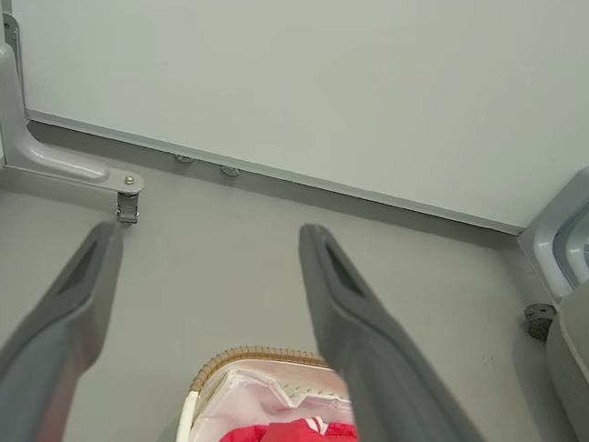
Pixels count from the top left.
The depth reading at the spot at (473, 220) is ninety centimetres.
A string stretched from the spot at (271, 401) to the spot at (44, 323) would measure forty-three centimetres.
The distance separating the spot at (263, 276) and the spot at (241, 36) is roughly thirty-six centimetres.
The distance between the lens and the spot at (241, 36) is sixty-three centimetres.
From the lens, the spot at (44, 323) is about seven centimetres away.
